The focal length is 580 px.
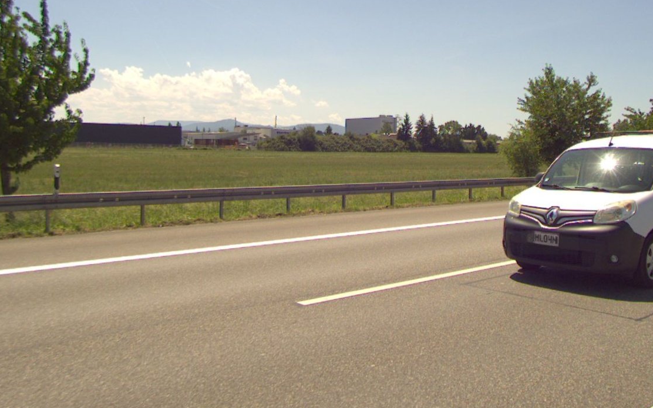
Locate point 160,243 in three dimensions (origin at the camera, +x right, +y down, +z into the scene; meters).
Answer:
(-2.85, 0.64, 10.24)

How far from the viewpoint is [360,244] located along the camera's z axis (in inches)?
392

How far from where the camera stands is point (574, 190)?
736 centimetres

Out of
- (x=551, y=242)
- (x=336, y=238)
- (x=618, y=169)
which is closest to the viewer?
(x=551, y=242)

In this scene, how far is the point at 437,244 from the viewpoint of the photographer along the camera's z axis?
9.92 meters

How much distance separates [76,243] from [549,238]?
774 cm

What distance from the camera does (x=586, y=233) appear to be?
6.72 metres

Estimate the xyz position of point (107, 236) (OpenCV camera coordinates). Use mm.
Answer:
(-4081, 574, 11159)

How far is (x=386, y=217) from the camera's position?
46.7 ft

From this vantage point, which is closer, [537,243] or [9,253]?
[537,243]

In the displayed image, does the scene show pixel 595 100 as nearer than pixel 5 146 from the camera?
No

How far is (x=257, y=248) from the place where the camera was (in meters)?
9.73

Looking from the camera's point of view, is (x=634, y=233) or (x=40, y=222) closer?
(x=634, y=233)

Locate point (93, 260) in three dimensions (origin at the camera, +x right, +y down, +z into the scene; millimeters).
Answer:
(-3470, 807, 8951)

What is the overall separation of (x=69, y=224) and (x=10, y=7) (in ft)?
21.0

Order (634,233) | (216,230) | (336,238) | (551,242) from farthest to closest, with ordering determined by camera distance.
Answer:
(216,230) > (336,238) > (551,242) > (634,233)

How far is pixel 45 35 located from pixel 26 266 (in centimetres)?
1063

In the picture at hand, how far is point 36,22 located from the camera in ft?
54.7

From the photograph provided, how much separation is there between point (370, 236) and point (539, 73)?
28.8 m

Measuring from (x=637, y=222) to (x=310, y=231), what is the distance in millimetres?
6475

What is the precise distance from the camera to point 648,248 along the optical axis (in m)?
6.53

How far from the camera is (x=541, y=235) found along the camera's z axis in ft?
23.7

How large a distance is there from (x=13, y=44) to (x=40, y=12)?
4.02 feet
